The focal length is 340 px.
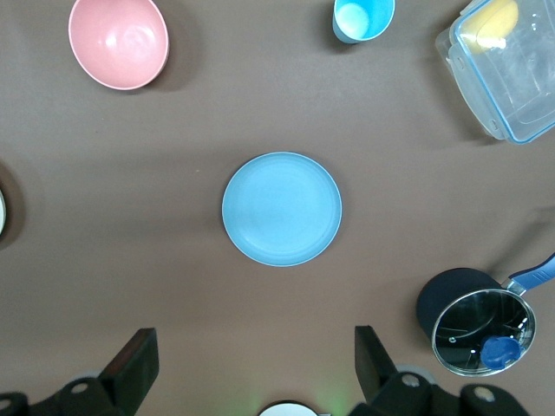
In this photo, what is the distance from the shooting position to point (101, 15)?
1.565ft

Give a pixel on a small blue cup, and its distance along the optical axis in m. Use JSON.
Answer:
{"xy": [362, 18], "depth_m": 0.493}

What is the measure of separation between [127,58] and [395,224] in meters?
0.513

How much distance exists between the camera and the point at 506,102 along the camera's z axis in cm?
46.6

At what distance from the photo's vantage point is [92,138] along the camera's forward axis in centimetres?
55.1

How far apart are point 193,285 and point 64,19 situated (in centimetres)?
47.6

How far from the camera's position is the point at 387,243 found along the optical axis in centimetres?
60.0

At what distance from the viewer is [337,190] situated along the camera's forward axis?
0.563m

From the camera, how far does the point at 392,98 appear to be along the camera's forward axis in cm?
53.2

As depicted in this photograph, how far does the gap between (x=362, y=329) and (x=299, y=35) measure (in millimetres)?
482

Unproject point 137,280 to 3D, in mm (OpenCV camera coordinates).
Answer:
(-264, 132, 621)

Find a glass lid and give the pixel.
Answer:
[473, 321]

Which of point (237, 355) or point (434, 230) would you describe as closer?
point (434, 230)

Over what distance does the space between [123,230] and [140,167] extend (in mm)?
121

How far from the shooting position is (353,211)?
584 millimetres

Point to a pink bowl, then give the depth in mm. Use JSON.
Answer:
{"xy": [120, 42], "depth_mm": 500}

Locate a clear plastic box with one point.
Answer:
(506,69)

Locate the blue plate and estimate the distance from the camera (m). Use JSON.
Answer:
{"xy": [282, 210], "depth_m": 0.580}

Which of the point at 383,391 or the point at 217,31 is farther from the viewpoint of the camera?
the point at 217,31

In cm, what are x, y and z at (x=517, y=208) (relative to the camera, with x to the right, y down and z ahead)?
(41.4, -0.2, 58.0)

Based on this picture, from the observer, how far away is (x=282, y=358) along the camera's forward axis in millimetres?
665

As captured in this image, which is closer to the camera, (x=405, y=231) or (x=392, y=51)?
(x=392, y=51)
